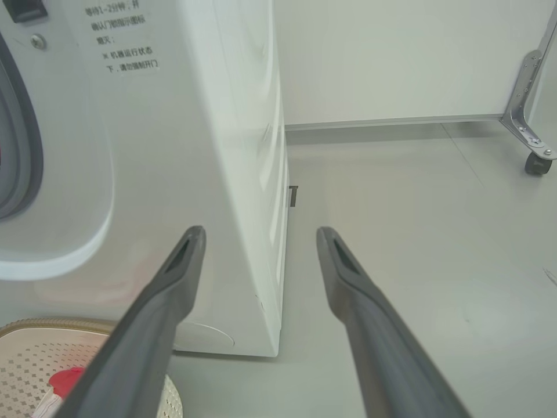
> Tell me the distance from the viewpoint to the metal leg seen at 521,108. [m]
0.835 meters
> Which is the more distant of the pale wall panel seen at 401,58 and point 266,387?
the pale wall panel seen at 401,58
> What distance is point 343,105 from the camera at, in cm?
86.0 centimeters
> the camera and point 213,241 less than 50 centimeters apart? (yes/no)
yes
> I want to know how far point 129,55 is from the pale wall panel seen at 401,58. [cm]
79.3 centimeters
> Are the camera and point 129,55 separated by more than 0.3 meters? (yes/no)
no
